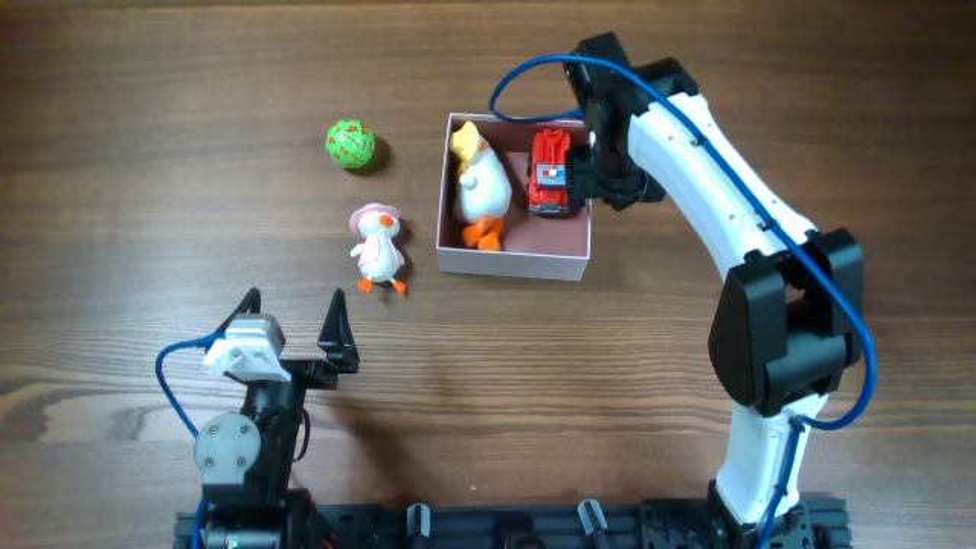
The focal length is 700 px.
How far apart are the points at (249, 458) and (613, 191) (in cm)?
46.2
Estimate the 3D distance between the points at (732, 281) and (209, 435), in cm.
44.1
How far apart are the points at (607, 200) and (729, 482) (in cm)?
32.2
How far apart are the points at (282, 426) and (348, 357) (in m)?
0.09
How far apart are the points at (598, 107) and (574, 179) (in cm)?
17.5
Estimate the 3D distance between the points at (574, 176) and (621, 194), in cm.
5.7
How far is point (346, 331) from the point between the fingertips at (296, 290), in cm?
7.3
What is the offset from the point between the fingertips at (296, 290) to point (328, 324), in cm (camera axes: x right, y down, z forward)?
4.6, 3.3, -5.0
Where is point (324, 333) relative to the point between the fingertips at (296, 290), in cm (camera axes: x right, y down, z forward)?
4.3, 4.1, -5.9
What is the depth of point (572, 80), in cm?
71.6
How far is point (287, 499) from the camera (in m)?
0.65
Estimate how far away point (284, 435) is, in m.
0.67
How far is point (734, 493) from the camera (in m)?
0.67
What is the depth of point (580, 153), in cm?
79.2
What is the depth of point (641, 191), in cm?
77.6
